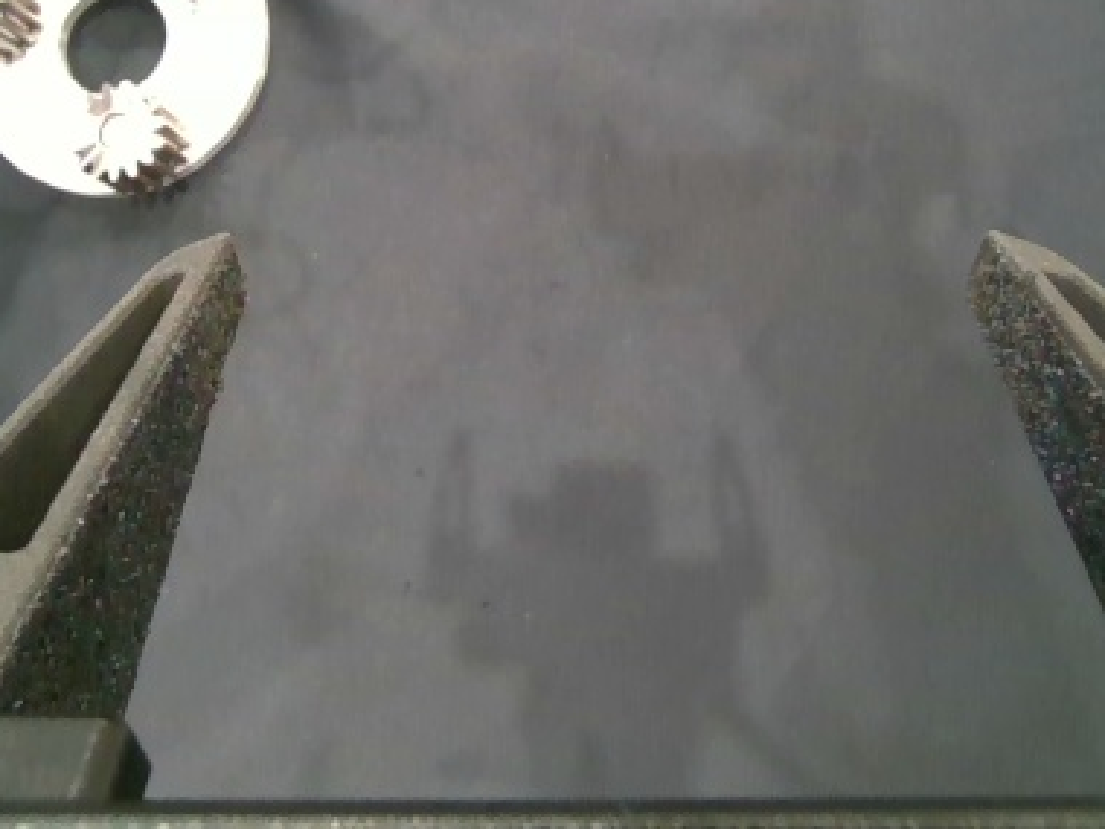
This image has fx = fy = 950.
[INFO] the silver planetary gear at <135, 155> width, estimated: 4.5 centimeters
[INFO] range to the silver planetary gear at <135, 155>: 39.0 centimeters
